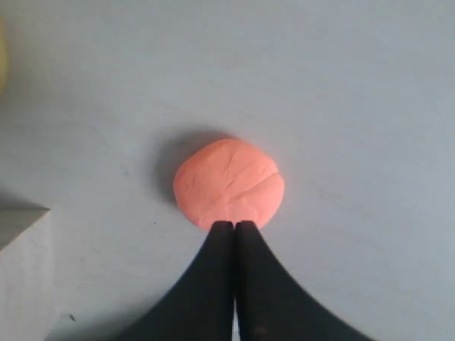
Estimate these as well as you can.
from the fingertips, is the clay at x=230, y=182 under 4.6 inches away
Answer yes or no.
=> yes
